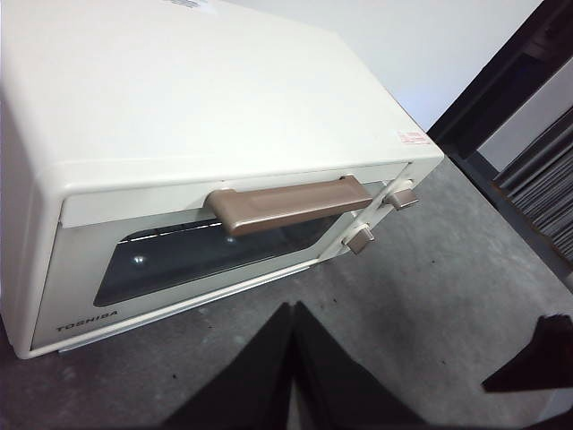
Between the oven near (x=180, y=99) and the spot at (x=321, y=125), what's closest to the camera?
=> the oven near (x=180, y=99)
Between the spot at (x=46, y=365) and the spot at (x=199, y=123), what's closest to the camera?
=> the spot at (x=199, y=123)
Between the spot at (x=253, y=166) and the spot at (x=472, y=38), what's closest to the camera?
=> the spot at (x=253, y=166)
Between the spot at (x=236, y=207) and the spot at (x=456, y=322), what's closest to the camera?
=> the spot at (x=236, y=207)
